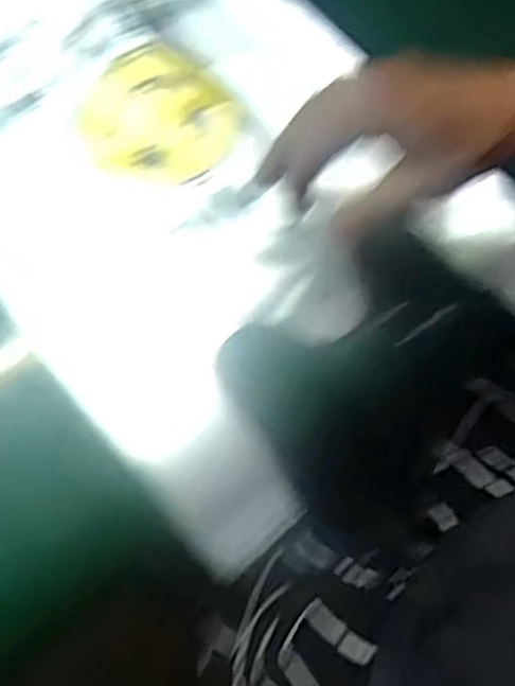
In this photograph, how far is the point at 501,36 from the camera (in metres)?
0.740

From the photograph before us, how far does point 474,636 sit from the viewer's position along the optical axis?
0.365 meters

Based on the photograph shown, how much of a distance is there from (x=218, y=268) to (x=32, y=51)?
0.704ft

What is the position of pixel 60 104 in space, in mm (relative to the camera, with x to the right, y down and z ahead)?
(-140, -170, 491)

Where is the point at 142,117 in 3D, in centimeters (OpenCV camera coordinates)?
(-8.2, -16.1, 49.3)

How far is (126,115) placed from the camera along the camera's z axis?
1.618 feet

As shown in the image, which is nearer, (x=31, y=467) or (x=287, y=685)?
(x=287, y=685)

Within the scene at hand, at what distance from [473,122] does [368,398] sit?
0.261m

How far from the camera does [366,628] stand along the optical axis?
0.485 metres

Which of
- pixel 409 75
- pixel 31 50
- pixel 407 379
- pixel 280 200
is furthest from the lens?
pixel 407 379

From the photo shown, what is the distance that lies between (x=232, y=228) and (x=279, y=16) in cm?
20.0

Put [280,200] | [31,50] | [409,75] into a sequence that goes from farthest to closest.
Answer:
[31,50] > [280,200] > [409,75]

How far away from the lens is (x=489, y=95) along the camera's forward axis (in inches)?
14.24

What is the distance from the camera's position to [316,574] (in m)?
0.513

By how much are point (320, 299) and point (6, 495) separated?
27.5 centimetres

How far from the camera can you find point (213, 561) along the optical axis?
43.3 cm

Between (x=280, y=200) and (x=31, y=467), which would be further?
(x=31, y=467)

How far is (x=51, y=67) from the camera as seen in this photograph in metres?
0.494

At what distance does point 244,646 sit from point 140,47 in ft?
1.388

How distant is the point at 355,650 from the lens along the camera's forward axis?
471mm

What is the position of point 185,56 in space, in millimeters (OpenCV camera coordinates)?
(-51, -205, 493)

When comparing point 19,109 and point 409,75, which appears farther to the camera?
point 19,109

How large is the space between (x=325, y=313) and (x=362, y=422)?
161mm
